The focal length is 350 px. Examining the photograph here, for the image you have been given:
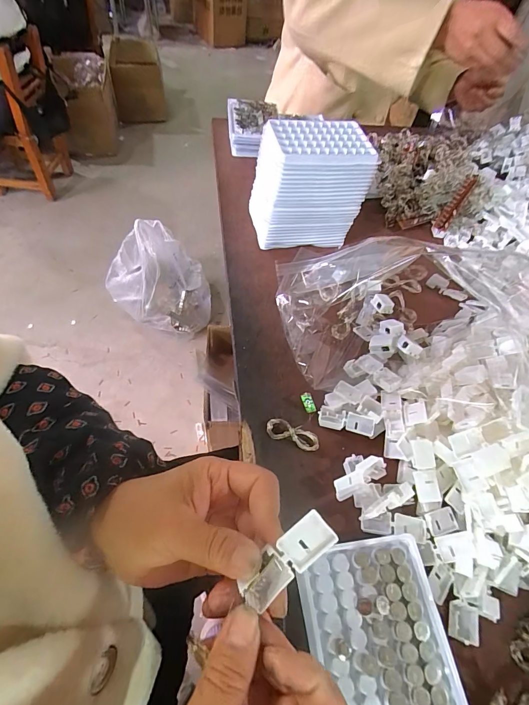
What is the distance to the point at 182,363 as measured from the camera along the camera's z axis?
3.913 feet

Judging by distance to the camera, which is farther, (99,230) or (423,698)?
(99,230)

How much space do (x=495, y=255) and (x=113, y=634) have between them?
641 millimetres

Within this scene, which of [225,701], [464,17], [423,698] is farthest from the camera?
[464,17]

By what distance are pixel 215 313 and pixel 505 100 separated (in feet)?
3.265

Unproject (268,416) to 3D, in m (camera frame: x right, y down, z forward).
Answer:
(0.004, 0.067, 0.365)

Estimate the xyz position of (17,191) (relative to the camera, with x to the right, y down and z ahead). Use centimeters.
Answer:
(-111.5, -72.5, 157.8)

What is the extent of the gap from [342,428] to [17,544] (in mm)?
273

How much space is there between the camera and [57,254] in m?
1.446

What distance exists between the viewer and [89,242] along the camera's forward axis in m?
1.449

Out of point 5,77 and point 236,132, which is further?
point 5,77

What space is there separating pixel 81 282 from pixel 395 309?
1325 mm

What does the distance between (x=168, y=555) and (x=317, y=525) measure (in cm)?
8.4

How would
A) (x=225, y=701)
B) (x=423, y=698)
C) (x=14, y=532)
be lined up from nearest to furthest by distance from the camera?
(x=225, y=701) < (x=14, y=532) < (x=423, y=698)

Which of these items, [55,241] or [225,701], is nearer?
[225,701]

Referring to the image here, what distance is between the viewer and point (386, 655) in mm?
246

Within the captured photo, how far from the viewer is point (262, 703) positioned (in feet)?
0.569

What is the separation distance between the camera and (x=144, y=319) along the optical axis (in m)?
1.181

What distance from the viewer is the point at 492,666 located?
0.273 m

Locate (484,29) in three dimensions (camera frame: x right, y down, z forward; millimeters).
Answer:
(330, -484, 525)

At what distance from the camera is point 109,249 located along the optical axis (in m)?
1.421

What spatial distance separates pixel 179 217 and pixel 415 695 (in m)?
1.715

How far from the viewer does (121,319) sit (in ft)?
4.153
